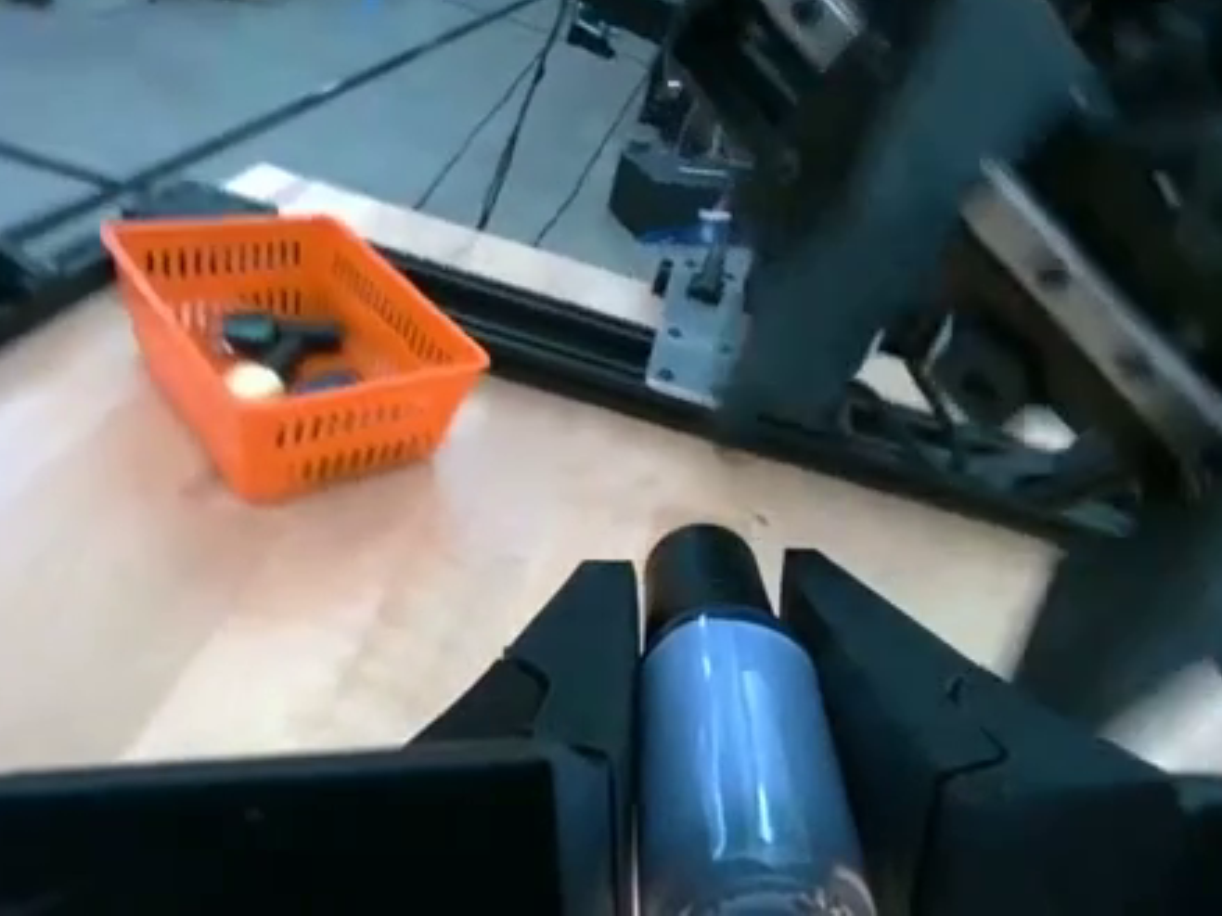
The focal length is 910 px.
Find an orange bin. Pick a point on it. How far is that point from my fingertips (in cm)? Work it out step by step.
Where the fingertips would meet: pixel (714, 581), depth ≈ 11.0 cm
Orange bin: pixel (293, 265), depth ≈ 45.8 cm
Ahead = object depth - fingertip depth = 45.8 - 11.0 = 34.8 cm
Right of the fingertips ≈ -18.2 cm
Down from the fingertips ≈ -9.9 cm
Total distance = √(ahead² + right² + down²) = √(34.8² + (-18.2)² + (-9.9)²) = 40.5 cm
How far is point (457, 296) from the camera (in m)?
0.519
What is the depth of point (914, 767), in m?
0.062
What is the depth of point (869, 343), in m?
0.109
